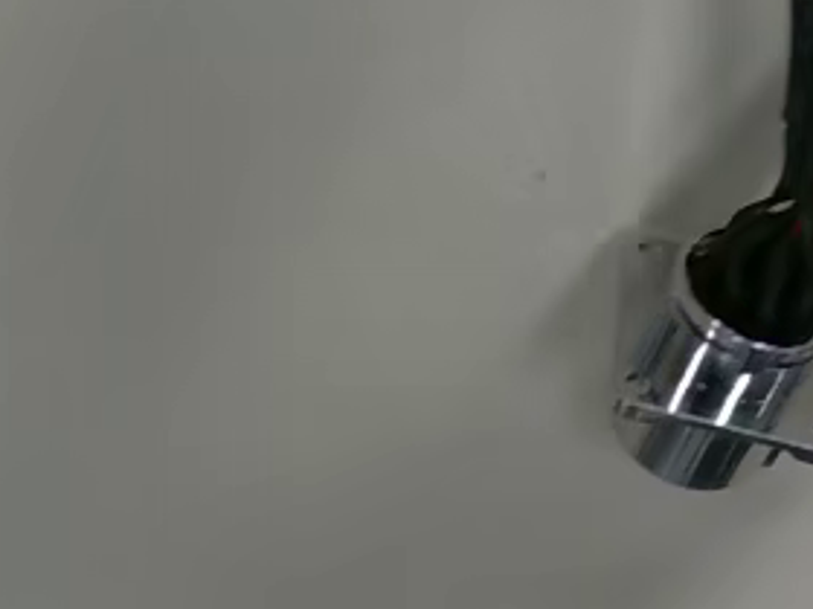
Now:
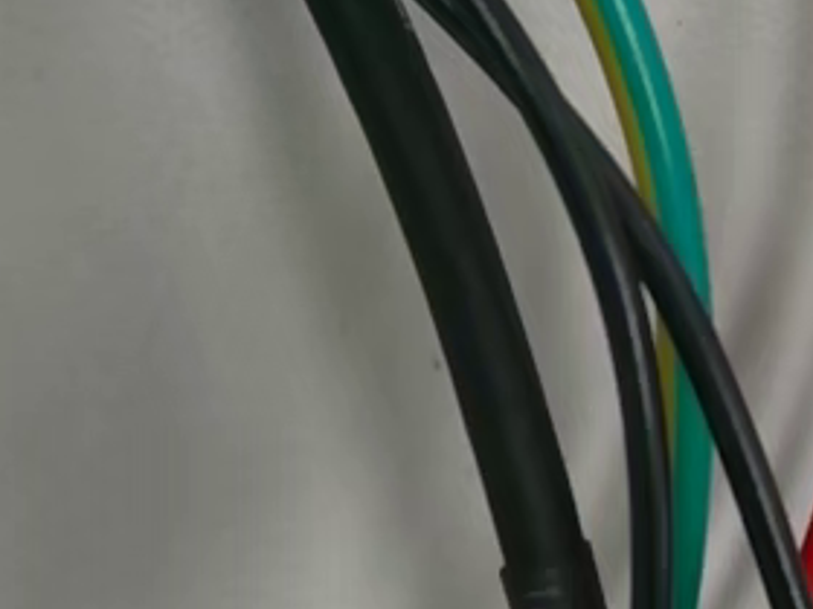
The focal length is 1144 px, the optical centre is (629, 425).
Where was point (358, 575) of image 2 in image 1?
[683, 18]
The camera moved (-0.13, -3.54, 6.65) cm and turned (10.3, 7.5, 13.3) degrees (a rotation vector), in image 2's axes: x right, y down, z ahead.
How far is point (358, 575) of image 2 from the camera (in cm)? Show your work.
Match in image 1: (683, 18)
Lens distortion: small
Without the rotation = (683, 18) rotated by (-10.3, -7.5, -13.3) degrees = (466, 250)
Shift in y = 250 - 575 = -325 px
Pixels from centre = 250 - 425 = -175 px
Depth = (focal length · move down - pixels from centre · move ahead) / shift = (1144 · (-3.54) - (-175) · 6.65) / (-325) = (-4049.76 - (-1163.75)) / (-325) = -2886.01 / (-325) = 8.9 cm
